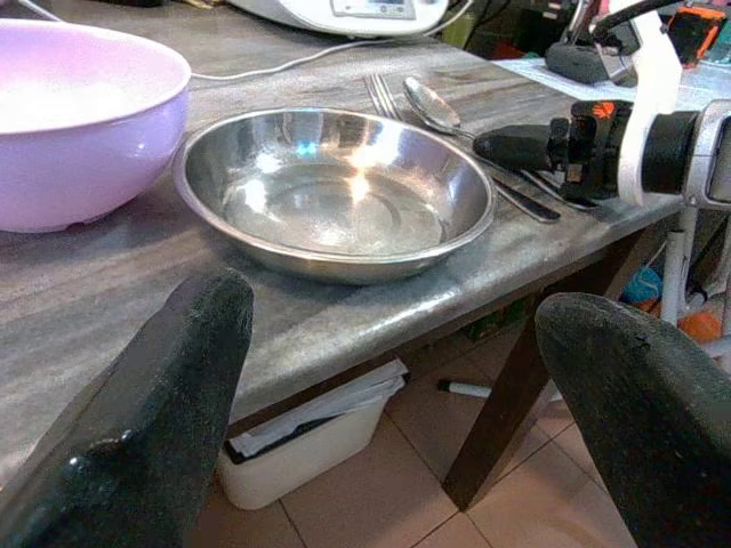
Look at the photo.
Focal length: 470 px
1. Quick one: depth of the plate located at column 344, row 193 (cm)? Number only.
26.9
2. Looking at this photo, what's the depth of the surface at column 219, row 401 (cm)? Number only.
8.1
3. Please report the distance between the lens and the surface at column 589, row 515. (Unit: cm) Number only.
88.0
